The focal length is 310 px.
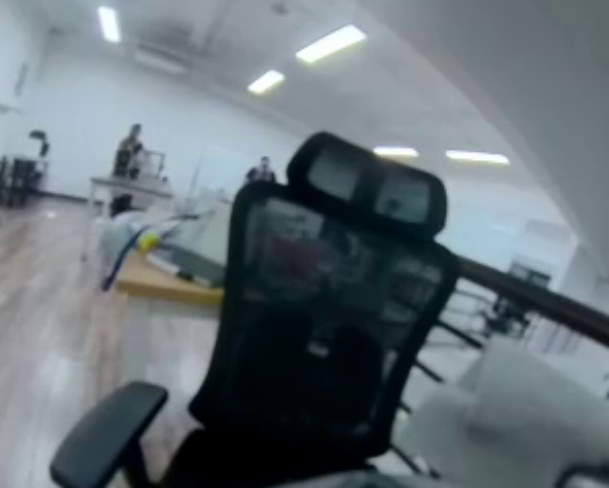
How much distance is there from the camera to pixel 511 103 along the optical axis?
1901 millimetres

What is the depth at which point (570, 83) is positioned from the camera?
5.035 ft

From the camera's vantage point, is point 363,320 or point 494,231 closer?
point 363,320

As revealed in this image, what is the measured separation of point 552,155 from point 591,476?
315.2cm

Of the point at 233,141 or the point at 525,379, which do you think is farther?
the point at 233,141

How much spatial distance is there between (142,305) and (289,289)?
11.89 inches

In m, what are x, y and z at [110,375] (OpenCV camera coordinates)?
(-0.956, 0.571, 1.306)

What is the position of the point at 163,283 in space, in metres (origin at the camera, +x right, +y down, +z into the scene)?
(-0.287, 0.070, 0.617)

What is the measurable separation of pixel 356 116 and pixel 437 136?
4.795 ft

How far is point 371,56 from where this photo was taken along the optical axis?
3794 millimetres

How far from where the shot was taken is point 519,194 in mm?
4919

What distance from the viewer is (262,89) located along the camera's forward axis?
5.54 meters

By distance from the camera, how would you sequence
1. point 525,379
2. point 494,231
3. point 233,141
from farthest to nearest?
point 233,141, point 494,231, point 525,379

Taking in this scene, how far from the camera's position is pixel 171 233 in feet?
2.89

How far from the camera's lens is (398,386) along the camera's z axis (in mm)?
620

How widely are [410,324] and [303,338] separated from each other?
0.24 metres

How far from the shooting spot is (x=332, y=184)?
0.67 m

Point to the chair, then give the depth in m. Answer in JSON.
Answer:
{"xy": [319, 349], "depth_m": 0.624}
